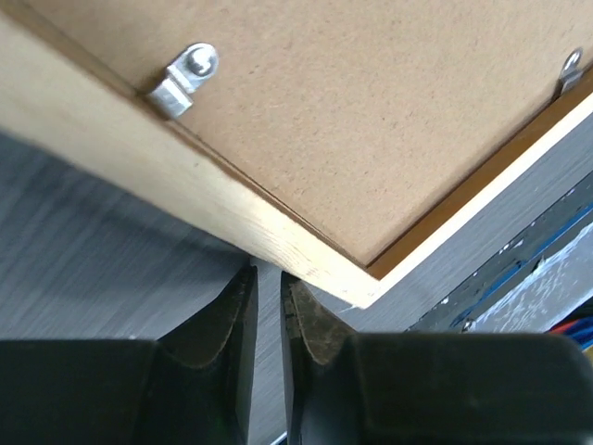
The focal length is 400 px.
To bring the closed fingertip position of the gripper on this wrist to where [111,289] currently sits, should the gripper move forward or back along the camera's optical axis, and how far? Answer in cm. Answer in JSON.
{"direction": "back", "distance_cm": 2.9}

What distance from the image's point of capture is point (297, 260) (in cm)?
14.6

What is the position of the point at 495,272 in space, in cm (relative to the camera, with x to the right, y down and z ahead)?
(15.5, 3.9, 32.0)

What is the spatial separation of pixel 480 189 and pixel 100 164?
0.158 metres

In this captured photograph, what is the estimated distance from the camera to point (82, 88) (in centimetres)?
7.1

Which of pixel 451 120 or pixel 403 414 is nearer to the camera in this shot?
pixel 403 414

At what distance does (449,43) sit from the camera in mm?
123

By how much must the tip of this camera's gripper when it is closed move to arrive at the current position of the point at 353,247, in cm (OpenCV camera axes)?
(3.5, -0.8, 2.1)

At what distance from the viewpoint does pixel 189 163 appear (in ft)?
0.308

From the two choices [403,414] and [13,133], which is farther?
[13,133]

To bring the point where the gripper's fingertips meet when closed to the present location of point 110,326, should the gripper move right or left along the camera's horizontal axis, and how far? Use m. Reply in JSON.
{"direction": "left", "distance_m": 0.052}

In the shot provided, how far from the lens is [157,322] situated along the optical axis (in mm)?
143

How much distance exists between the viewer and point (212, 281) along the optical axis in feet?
0.472

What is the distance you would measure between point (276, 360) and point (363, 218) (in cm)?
10.6

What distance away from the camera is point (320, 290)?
0.192 meters

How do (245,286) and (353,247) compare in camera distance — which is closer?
(245,286)

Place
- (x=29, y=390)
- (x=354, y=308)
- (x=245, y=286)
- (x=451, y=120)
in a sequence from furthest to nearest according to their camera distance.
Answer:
1. (x=354, y=308)
2. (x=451, y=120)
3. (x=245, y=286)
4. (x=29, y=390)

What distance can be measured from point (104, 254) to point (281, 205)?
0.054 meters

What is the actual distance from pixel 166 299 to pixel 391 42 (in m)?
0.108

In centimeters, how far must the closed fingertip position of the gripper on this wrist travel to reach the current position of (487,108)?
10.5

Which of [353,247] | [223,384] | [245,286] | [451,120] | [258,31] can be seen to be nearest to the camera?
[223,384]

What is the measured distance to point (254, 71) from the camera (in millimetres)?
94

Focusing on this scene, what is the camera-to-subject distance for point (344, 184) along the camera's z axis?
139mm

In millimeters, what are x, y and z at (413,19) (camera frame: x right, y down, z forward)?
(31, -55, 110)

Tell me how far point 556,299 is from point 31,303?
61.1 centimetres

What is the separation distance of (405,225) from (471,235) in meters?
0.083

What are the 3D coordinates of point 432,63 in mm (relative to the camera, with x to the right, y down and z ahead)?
(41, -48, 124)
